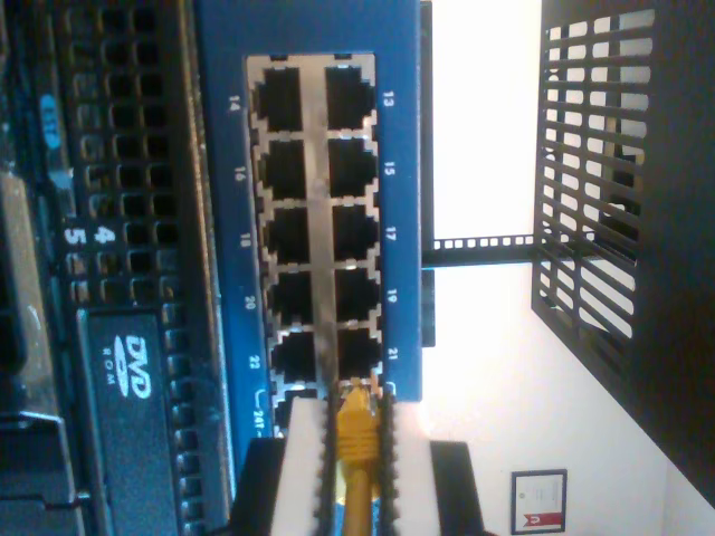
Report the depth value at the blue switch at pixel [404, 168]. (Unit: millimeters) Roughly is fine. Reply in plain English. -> The blue switch at pixel [404, 168] is at a depth of 140 mm.
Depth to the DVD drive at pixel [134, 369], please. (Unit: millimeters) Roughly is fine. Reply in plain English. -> From the viewpoint of this photo, the DVD drive at pixel [134, 369] is 137 mm away.
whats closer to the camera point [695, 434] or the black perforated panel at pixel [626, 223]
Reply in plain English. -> Comparing point [695, 434] with the black perforated panel at pixel [626, 223], the nearer to the camera is point [695, 434].
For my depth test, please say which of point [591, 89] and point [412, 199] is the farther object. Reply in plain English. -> Of point [591, 89] and point [412, 199], the more remote from the camera is point [591, 89].
